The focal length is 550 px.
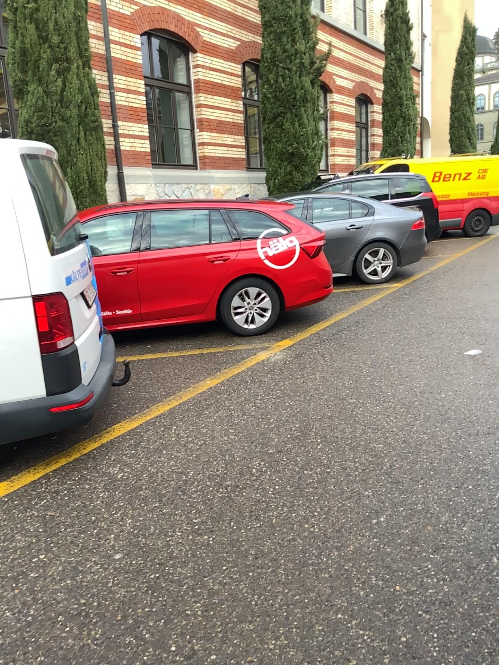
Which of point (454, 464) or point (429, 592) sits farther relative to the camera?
point (454, 464)

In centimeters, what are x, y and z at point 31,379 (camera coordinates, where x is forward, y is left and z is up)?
(298, 117, -29)

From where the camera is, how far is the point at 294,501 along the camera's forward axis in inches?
109

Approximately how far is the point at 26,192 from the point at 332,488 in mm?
2231

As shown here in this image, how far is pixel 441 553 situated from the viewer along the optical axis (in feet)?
7.59

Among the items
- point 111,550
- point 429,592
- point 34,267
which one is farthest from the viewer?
point 34,267

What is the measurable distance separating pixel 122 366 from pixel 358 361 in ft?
6.93

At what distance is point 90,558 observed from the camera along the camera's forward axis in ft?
7.95

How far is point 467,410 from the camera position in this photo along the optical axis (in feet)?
12.1

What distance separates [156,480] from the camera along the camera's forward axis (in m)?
3.04

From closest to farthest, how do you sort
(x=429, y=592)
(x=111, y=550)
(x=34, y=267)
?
(x=429, y=592)
(x=111, y=550)
(x=34, y=267)

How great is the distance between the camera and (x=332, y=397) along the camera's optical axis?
408 centimetres

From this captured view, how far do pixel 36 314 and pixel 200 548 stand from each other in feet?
4.80

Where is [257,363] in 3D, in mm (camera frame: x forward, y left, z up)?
(4914, -79, -343)

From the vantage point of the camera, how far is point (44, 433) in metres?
3.63

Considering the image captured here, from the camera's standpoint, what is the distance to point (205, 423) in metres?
3.74

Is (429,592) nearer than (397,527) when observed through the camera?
Yes

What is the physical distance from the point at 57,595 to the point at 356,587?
1.19 meters

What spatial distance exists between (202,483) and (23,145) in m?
2.05

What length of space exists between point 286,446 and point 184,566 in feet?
3.82

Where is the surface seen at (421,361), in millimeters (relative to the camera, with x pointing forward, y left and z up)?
(4730, -1479, -308)

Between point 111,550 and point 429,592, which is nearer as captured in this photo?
point 429,592

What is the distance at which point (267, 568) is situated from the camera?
7.48 ft
